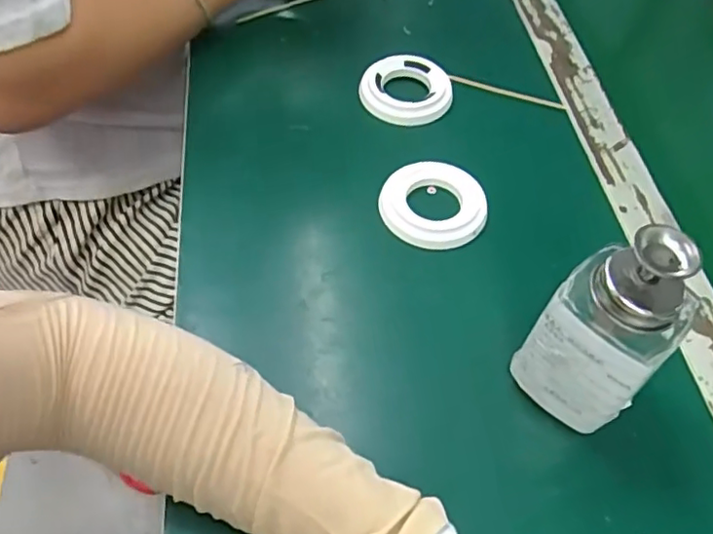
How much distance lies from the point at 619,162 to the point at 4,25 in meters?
0.435

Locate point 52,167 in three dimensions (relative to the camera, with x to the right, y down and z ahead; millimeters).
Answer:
(-275, -90, 553)

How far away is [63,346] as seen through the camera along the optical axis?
0.262m

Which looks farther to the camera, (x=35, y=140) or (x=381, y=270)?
(x=35, y=140)

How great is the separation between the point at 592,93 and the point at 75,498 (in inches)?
39.38

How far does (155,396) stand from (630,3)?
4.272 feet

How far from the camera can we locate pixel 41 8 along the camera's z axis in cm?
39.5

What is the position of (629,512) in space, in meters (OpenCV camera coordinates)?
(0.139, 0.125, 0.311)

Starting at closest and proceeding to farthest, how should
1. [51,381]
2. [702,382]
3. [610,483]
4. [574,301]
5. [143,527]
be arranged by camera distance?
[51,381], [574,301], [610,483], [702,382], [143,527]

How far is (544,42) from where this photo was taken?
0.556 metres

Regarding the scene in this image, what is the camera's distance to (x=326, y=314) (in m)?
0.372

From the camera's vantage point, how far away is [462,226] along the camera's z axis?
40.9 centimetres

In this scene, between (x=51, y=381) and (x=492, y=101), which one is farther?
(x=492, y=101)

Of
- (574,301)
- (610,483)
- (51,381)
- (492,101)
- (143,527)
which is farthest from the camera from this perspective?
(143,527)

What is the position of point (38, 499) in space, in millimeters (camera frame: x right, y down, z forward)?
(-535, 391, 1028)

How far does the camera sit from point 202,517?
0.963ft

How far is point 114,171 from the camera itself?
0.581m

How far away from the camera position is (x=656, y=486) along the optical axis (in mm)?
319

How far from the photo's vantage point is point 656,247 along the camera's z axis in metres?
0.263

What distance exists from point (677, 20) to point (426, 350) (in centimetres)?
122.7

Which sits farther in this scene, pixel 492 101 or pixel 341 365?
pixel 492 101

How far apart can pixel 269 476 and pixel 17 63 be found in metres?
0.315

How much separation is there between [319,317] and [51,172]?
0.336 meters
